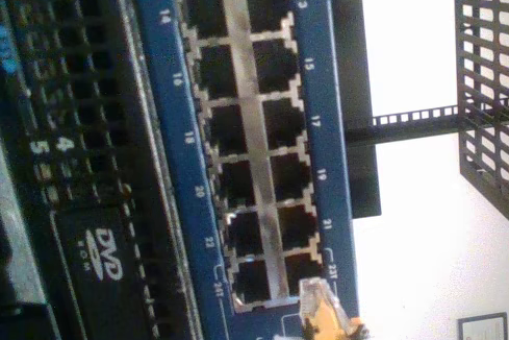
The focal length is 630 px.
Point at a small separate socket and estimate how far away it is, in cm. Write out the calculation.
Position in the image: (293, 176)
Edge pixels: (288, 153), (294, 198)
Apparent span = √((294 - 288)² + (198 - 153)²) = 45 px
Physical span ≈ 1.2 cm
Distance from the camera = focal length · physical span / apparent span = 630 · 1.2 / 45 = 16.8 cm
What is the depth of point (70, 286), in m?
0.153
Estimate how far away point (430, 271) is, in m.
3.815
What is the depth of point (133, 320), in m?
0.159
